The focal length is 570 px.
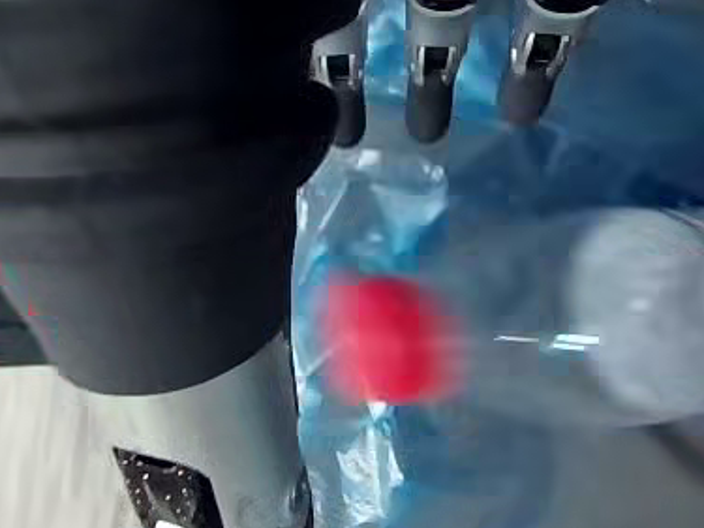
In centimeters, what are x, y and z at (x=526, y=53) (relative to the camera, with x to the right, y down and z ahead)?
(4.4, -5.3, 14.2)

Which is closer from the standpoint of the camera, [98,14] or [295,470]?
[98,14]

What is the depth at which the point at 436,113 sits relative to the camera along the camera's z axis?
0.142 meters

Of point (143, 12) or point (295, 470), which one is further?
point (295, 470)

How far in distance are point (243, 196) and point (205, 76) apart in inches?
0.53

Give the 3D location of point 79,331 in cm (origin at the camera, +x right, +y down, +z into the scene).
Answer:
(-3.3, 0.8, 6.8)

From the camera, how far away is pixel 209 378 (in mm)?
75

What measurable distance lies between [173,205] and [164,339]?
19mm

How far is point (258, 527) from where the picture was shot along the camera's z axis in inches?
3.50

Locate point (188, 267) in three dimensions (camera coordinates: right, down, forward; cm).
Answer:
(-1.9, 0.0, 6.5)

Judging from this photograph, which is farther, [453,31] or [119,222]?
[453,31]

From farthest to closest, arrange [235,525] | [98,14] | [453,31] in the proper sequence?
[453,31] > [235,525] > [98,14]

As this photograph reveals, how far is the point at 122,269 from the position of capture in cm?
6.3

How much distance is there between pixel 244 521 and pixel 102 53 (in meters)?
0.069

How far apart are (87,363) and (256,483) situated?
1.24 inches

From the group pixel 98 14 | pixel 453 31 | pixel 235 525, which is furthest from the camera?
pixel 453 31

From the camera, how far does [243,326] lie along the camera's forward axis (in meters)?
0.073

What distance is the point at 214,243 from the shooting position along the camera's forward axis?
0.064 meters

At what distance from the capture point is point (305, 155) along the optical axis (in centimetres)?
6.6

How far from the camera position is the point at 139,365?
0.071 m

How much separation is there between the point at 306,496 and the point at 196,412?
0.029 m

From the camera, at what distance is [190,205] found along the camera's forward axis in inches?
2.35
